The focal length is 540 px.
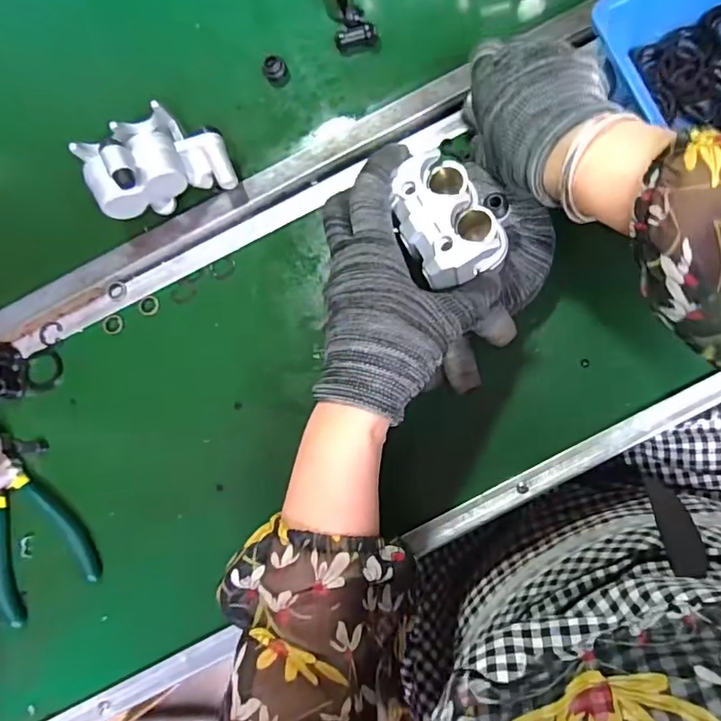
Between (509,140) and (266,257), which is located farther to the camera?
(266,257)

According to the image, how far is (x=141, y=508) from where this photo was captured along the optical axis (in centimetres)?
41.5

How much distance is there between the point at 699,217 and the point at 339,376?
0.629 ft

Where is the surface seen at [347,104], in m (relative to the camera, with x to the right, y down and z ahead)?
(-0.005, -0.197, 0.436)

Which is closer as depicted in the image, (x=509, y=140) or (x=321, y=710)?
(x=321, y=710)

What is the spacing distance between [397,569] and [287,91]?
372mm

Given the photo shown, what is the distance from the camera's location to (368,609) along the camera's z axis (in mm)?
290

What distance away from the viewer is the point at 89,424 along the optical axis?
0.437m

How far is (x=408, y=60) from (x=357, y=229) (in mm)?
216

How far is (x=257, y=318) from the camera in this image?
432mm

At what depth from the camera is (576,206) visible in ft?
0.947

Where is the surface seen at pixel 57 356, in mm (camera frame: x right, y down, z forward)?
(-228, -1, 457)

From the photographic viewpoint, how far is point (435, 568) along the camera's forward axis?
18.27 inches

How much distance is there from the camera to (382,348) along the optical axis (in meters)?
0.288

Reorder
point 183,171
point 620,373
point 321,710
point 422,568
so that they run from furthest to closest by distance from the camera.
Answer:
point 422,568 > point 183,171 > point 620,373 > point 321,710

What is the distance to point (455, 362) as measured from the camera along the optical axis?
1.183 feet

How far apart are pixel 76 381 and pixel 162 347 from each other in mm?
73

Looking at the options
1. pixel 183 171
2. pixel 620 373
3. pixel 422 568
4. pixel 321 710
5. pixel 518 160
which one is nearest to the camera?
pixel 321 710

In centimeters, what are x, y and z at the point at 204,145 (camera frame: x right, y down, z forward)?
(-10.8, -15.4, 42.1)

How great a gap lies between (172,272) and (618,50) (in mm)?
356

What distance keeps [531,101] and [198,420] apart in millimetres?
314

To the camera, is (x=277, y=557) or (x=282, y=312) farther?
(x=282, y=312)

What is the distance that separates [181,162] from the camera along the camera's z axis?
0.414 metres
